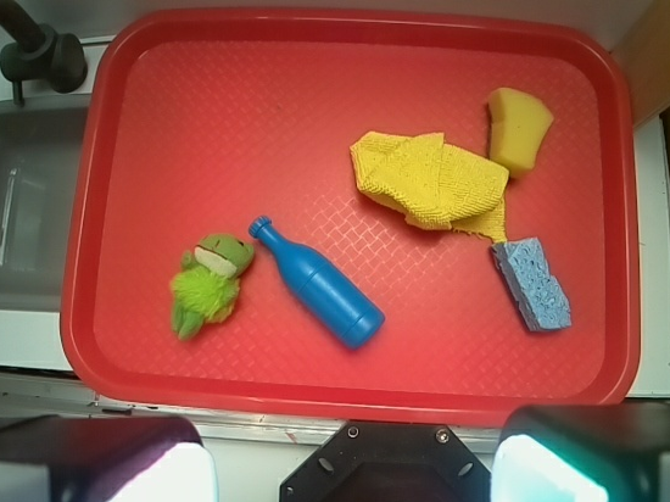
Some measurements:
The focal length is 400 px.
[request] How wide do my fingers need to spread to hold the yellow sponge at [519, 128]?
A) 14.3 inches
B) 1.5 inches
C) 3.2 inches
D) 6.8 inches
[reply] B
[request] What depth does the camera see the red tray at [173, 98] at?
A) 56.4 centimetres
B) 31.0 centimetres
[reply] B
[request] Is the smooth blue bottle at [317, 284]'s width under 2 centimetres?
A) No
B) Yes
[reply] A
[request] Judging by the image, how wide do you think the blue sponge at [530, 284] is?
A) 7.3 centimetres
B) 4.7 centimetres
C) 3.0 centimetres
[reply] C
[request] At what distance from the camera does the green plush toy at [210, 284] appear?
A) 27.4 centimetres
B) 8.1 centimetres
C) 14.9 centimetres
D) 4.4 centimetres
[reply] A
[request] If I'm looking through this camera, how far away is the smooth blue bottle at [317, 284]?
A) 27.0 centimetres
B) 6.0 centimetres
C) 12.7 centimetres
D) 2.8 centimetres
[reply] A
